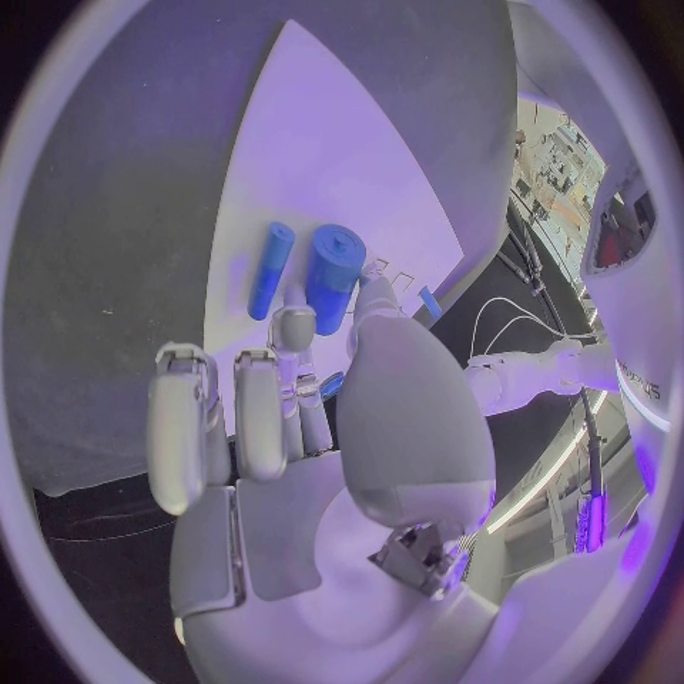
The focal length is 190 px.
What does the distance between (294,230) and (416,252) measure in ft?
0.519

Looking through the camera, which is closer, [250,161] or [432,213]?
[250,161]

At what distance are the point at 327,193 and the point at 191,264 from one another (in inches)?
3.14

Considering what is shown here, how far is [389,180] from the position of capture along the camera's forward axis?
110 mm

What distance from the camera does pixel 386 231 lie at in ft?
0.486

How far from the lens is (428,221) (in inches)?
6.66

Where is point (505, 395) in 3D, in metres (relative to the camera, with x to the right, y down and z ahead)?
(0.377, 0.097, 0.322)

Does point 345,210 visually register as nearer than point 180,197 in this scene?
No

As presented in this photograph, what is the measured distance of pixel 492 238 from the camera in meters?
0.366

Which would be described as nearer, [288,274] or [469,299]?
[288,274]

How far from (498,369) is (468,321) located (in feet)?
1.191

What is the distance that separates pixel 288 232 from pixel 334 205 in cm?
3.4

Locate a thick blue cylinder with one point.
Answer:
(332, 278)

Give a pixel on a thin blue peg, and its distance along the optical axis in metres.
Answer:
(268, 270), 0.095 metres

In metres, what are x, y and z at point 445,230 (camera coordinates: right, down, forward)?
(0.137, -0.111, 0.202)

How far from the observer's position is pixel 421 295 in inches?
10.91

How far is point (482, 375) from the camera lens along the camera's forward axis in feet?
1.141

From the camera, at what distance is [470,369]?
0.374m

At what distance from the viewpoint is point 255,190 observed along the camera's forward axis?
74 mm
